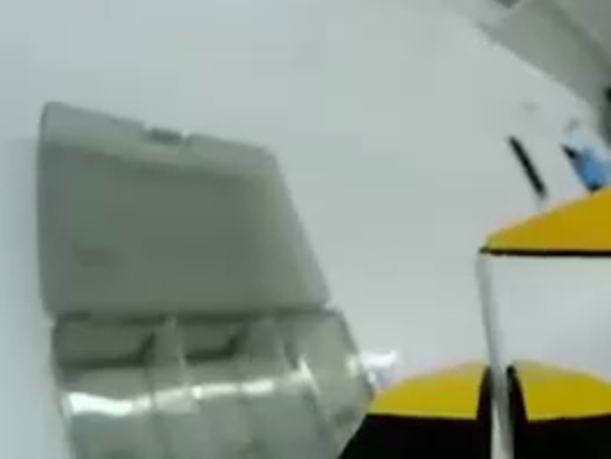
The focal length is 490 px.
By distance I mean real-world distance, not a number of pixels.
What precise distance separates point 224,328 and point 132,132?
0.401ft

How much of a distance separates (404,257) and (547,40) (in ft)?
3.43

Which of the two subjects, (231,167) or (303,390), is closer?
(303,390)

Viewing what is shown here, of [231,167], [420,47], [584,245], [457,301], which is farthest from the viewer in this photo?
[420,47]

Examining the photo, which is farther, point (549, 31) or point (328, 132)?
point (549, 31)

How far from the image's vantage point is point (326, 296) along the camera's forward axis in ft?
0.95

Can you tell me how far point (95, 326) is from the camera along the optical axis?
198mm

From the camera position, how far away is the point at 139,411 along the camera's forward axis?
0.23 meters

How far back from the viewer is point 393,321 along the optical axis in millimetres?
368

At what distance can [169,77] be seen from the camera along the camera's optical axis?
35.3cm

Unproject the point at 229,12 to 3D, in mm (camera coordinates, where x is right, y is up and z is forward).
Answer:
(-85, 198, 438)

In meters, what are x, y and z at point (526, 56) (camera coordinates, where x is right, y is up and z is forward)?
(0.589, 0.474, 1.176)

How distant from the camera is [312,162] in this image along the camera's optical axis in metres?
0.41

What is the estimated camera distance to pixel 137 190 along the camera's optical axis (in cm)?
27.6

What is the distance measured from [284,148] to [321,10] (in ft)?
0.85

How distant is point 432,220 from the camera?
1.557 feet

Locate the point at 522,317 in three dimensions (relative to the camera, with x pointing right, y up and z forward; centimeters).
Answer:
(22.1, -9.8, 47.6)

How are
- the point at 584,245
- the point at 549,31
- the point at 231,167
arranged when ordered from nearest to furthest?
the point at 584,245
the point at 231,167
the point at 549,31

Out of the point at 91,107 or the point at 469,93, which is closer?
the point at 91,107

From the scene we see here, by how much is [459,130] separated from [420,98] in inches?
2.93

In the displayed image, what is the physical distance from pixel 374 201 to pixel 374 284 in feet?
0.29

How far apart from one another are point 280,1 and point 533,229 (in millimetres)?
476

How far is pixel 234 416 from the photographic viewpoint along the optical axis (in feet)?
0.84
